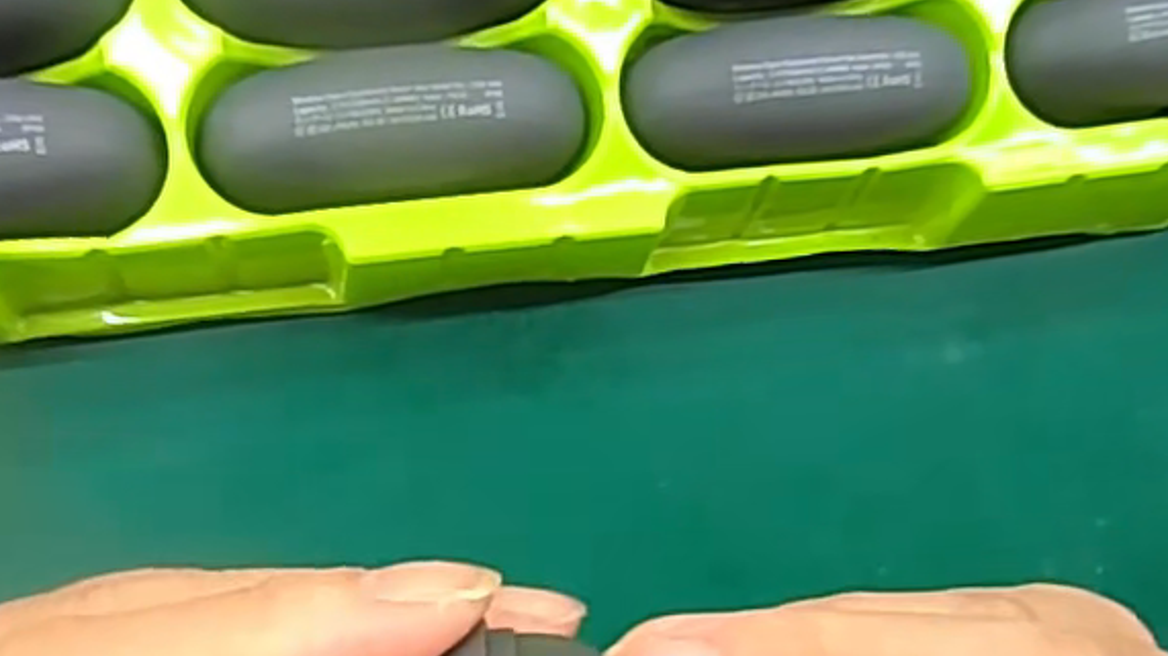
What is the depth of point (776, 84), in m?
0.205
